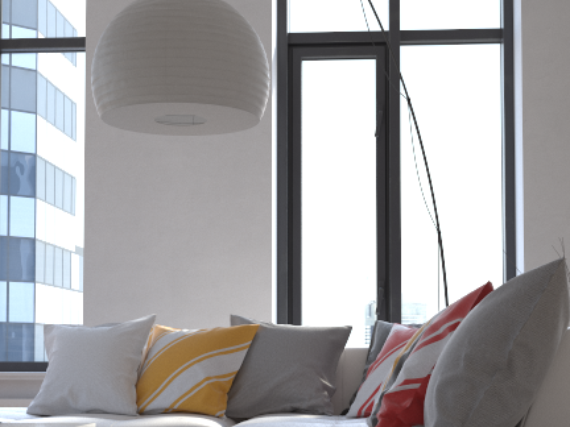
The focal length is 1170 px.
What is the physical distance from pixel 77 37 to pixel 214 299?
1.79m

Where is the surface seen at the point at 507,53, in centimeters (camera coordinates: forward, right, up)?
(651, 122, 87)

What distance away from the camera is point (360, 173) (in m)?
6.60

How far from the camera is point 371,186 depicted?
659cm

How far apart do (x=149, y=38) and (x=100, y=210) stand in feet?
8.54

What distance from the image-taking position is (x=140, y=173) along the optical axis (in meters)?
6.22

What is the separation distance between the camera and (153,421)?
433 cm

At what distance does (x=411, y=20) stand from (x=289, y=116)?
2.86ft

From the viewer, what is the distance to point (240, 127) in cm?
409

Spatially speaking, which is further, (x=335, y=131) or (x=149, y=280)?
(x=335, y=131)

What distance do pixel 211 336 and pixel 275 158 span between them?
1680 millimetres

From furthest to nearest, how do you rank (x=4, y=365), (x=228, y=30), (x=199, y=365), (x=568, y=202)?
(x=4, y=365)
(x=568, y=202)
(x=199, y=365)
(x=228, y=30)

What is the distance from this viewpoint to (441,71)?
21.8 feet

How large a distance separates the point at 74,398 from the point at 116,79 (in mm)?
1673

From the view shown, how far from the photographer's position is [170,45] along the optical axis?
12.2 ft

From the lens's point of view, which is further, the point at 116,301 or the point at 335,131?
the point at 335,131

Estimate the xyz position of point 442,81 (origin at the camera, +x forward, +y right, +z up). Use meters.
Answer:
(6.64, 0.88, 0.74)

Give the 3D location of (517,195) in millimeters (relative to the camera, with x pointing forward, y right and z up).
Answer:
(6275, 1244, 93)

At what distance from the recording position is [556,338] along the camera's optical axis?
7.87 ft

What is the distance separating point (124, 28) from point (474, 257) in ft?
10.6

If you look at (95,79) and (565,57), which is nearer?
(95,79)

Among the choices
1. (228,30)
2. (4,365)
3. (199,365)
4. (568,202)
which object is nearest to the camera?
(228,30)

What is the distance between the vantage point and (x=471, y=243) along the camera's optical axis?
21.4 ft
